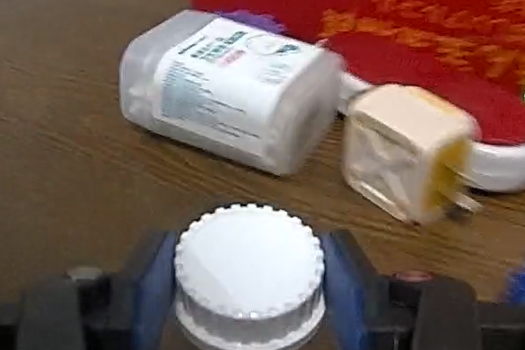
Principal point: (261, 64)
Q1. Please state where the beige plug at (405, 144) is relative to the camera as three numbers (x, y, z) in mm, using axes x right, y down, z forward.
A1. (59, 22, 251)

